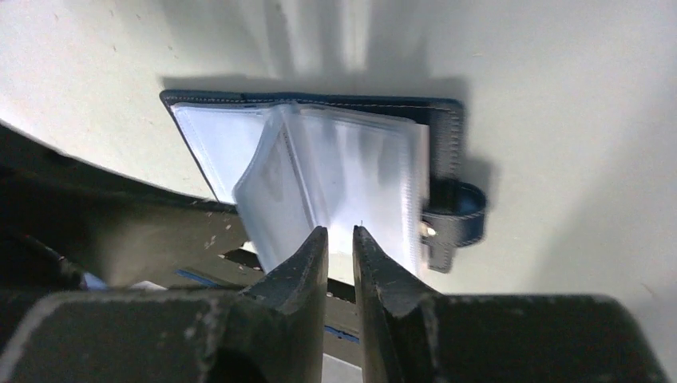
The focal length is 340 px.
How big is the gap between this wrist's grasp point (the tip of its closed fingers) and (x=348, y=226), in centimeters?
4.0

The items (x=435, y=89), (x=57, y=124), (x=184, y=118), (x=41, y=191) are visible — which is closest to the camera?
(x=41, y=191)

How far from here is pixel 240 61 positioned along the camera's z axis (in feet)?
0.513

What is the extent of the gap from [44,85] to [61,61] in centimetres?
4.0

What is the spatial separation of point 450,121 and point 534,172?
41mm

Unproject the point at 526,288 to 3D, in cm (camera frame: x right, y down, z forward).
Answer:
(10.0, 5.2, 18.4)

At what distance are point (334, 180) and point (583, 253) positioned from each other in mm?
120

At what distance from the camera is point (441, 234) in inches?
6.24

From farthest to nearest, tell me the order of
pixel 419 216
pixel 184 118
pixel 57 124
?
pixel 57 124 > pixel 184 118 > pixel 419 216

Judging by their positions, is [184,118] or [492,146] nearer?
[492,146]

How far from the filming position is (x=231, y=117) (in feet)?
0.558

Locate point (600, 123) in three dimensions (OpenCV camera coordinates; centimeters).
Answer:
(8.9, -2.4, 11.7)

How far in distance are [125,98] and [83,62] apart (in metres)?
0.029

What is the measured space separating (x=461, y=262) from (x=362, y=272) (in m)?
0.113

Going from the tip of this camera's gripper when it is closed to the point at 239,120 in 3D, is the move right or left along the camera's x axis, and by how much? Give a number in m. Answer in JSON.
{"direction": "left", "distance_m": 0.049}

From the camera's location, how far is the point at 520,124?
5.03 inches

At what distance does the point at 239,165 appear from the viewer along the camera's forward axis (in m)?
0.192

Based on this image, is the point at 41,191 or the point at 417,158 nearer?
the point at 41,191

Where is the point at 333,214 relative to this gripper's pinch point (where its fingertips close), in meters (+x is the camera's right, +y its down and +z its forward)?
(-0.004, -0.005, 0.041)

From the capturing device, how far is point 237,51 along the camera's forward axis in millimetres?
154

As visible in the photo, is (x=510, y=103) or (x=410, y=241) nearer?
(x=510, y=103)

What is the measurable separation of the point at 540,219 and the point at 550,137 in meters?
0.042

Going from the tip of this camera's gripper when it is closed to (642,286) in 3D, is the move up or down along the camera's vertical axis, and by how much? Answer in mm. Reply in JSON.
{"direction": "down", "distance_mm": 25}

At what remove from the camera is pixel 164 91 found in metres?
0.188

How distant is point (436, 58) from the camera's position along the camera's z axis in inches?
4.87

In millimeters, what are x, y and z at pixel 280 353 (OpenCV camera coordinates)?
(-9, 25, 53)

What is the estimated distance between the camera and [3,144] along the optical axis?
103 millimetres
